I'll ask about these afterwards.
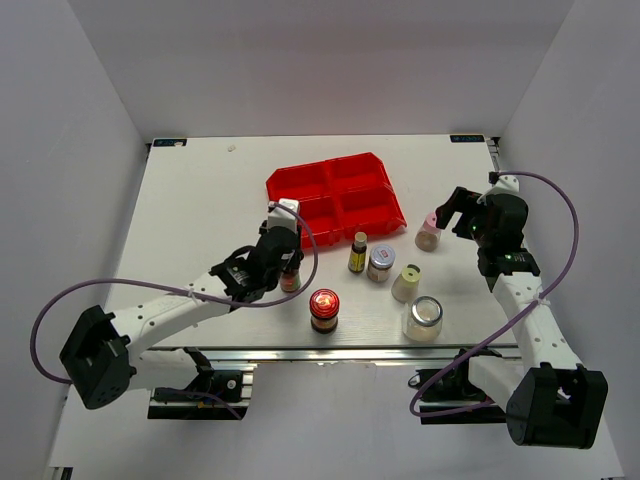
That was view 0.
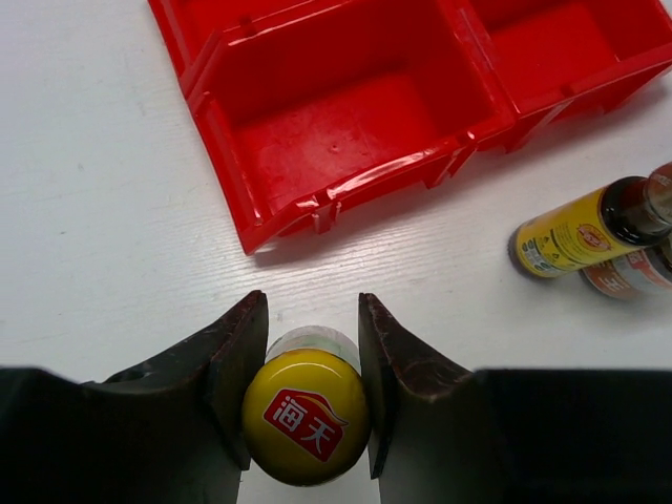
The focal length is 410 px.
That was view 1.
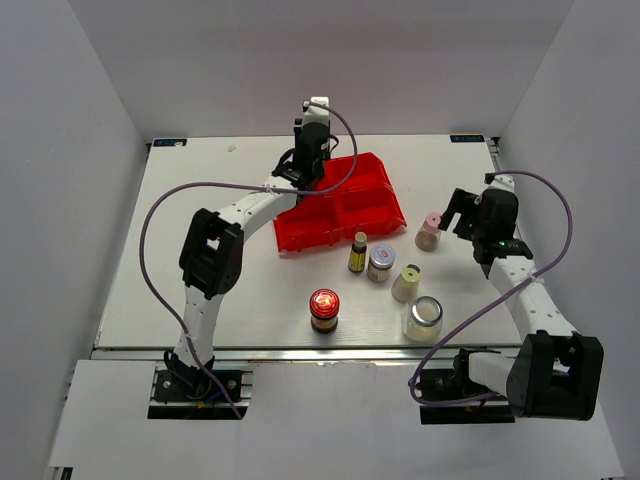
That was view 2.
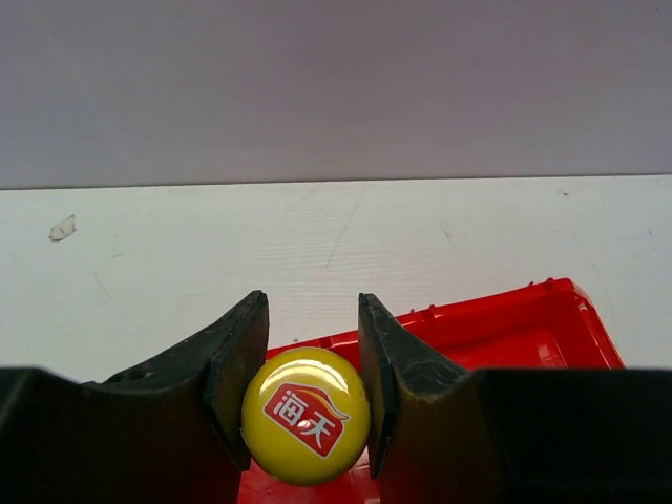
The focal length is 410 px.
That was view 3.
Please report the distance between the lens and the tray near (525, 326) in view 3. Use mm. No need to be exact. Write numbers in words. three hundred thirty-five millimetres
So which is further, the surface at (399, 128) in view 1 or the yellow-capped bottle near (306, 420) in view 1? the surface at (399, 128) in view 1
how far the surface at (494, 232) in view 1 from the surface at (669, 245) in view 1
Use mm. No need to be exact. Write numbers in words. one hundred six millimetres
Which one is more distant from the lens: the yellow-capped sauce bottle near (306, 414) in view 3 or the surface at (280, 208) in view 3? the surface at (280, 208) in view 3
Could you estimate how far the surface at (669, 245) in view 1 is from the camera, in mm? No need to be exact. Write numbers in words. two hundred twenty-one millimetres
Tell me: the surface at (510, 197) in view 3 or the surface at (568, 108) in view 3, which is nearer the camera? the surface at (568, 108) in view 3
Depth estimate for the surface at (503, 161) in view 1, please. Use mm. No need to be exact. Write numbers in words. three hundred sixteen millimetres
